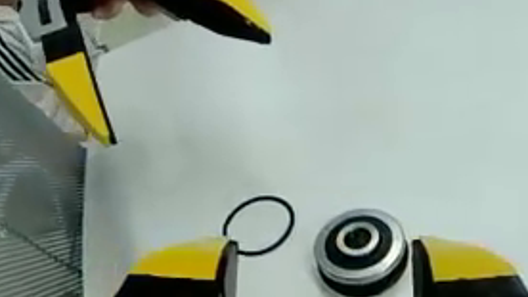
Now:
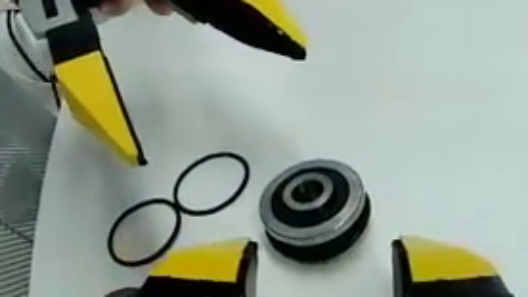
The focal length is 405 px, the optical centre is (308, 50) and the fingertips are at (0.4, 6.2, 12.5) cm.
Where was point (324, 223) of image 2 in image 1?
[371, 266]
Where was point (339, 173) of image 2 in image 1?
[383, 222]
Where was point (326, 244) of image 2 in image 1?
[372, 284]
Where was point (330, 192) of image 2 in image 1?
[376, 240]
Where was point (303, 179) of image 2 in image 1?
[353, 226]
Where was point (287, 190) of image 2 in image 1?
[340, 236]
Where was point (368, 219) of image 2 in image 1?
[407, 260]
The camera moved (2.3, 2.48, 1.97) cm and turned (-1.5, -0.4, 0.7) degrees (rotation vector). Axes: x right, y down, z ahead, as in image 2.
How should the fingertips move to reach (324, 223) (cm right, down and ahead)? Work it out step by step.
In image 1: (371, 266)
Lens distortion: too large to triangulate
Estimated depth ≈ 13.5 cm
Right of the camera ≈ 0.6 cm
Down from the camera ≈ 6.2 cm
From the fingertips = (right, down, depth) - fingertips = (0.6, 6.2, 13.5) - (0.4, 6.2, 12.5) = (0.2, 0.0, 1.0) cm
Would the fingertips close on that exact spot? maybe
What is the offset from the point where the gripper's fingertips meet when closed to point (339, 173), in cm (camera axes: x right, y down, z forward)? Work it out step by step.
In image 1: (383, 222)
Lens distortion: too large to triangulate
Estimated depth ≈ 15.4 cm
Right of the camera = (x - centre x) · depth / focal length = (339 - 308) · 15.4 / 405 = 1.2 cm
Down from the camera = (y - centre y) · depth / focal length = (173 - 50) · 15.4 / 405 = 4.7 cm
From the fingertips = (right, down, depth) - fingertips = (1.2, 4.7, 15.4) - (0.4, 6.2, 12.5) = (0.8, -1.5, 2.9) cm
Would the fingertips close on that exact spot? no
